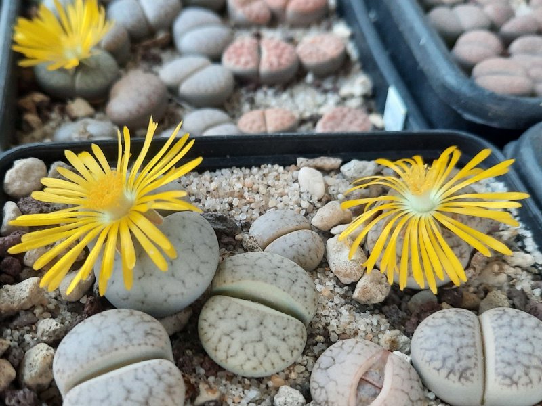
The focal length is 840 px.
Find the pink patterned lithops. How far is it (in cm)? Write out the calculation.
Location: (261, 59)
Edges: (222, 55), (298, 65)
Size in pixels = √((298 − 222)² + (65 − 55)²) = 77 px
Real size ≈ 2.6 cm
Depth = focal length × real size / size in pixels = 840 × 2.6 / 77 = 28.4 cm
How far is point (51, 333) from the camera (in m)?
0.18
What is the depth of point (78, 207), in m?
0.18
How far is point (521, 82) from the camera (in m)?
0.24
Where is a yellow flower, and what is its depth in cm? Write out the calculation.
Location: (108, 210)
Edges: (34, 263), (193, 143)
Size in pixels = √((193 − 34)² + (263 − 143)²) = 199 px
Real size ≈ 4.1 cm
Depth = focal length × real size / size in pixels = 840 × 4.1 / 199 = 17.3 cm
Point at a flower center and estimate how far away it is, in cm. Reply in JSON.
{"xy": [109, 196], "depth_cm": 17.1}
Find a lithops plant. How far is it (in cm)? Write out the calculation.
Location: (257, 313)
Edges: (232, 371), (282, 256)
Size in pixels = √((282 − 232)² + (371 − 256)²) = 125 px
Real size ≈ 2.6 cm
Depth = focal length × real size / size in pixels = 840 × 2.6 / 125 = 17.5 cm
